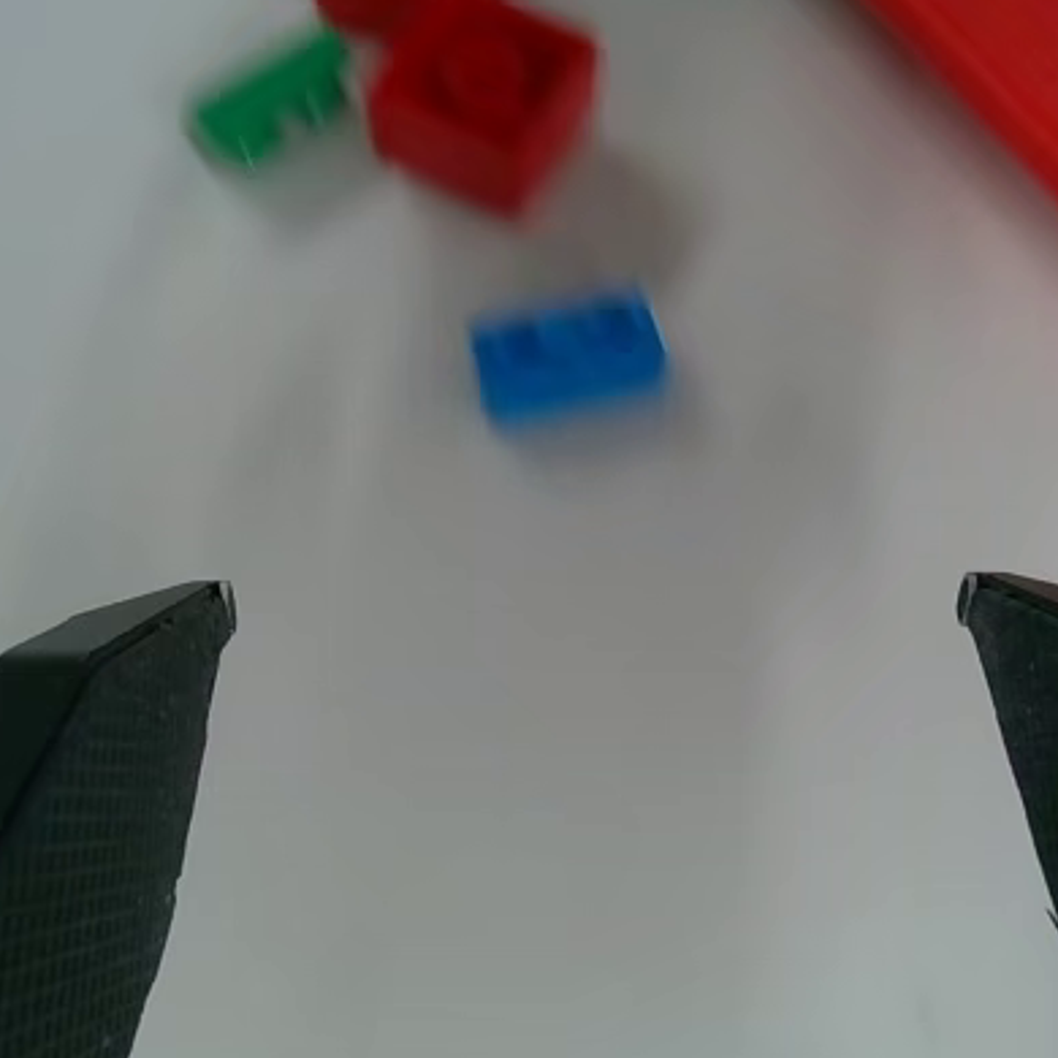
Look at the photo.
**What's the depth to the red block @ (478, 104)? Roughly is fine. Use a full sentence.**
Relative to the camera, the red block @ (478, 104) sits at a depth of 193 mm.

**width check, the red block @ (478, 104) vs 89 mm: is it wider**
no

